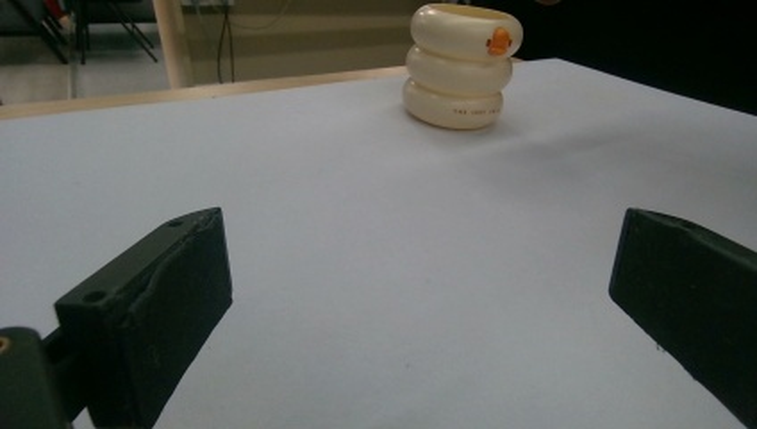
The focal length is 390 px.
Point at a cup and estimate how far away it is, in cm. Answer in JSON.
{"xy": [466, 36], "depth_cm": 32.7}
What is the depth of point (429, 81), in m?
0.36
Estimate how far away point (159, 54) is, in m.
2.75
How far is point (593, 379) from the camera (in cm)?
16.7
